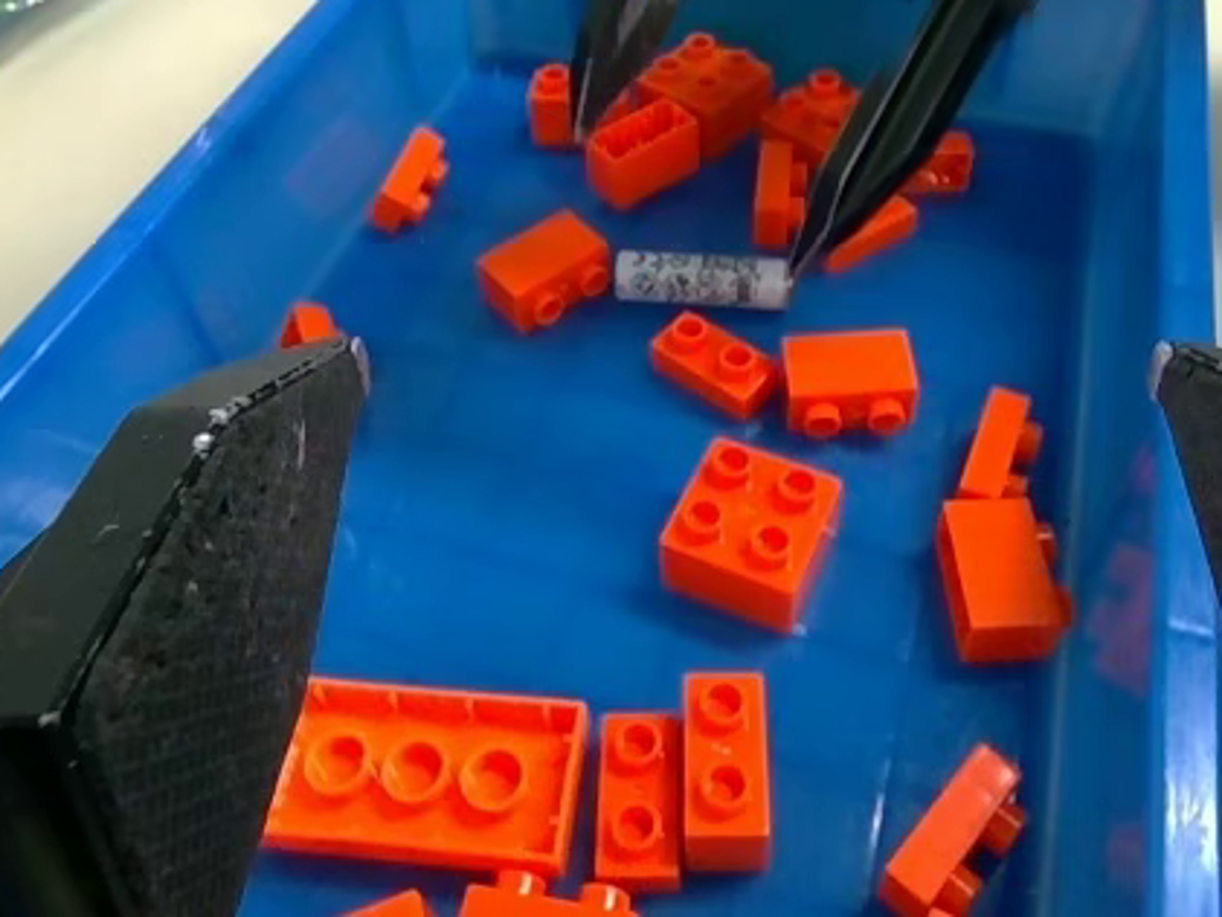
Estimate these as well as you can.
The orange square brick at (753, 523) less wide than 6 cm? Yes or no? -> yes
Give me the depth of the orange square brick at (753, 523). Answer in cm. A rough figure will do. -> 24 cm
